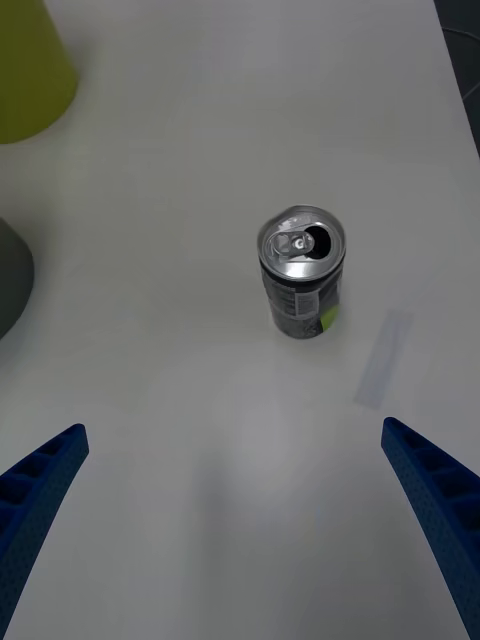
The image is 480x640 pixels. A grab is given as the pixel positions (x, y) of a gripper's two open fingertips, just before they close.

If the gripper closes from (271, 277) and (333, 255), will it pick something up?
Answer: No

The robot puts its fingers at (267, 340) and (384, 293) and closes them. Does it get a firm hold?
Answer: No

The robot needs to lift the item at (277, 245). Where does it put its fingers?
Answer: [[246, 270], [359, 263]]

